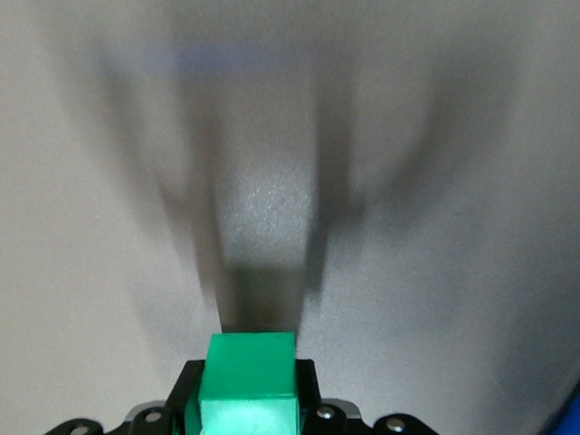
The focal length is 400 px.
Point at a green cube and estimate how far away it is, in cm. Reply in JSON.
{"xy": [250, 393], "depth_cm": 13.6}
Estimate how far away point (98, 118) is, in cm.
13.4
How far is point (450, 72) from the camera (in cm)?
12.1
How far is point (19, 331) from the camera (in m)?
0.194
